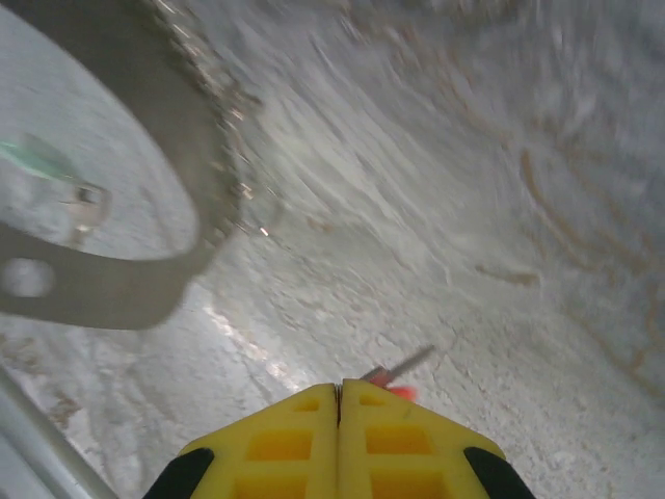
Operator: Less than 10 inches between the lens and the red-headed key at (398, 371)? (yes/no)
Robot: yes
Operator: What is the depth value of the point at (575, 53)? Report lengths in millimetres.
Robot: 158 millimetres
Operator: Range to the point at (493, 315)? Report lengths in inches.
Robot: 6.3 inches
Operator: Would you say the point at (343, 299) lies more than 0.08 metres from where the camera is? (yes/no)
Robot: yes
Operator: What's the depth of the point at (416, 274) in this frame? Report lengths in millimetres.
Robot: 169 millimetres
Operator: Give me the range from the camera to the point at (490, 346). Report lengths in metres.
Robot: 0.159 metres
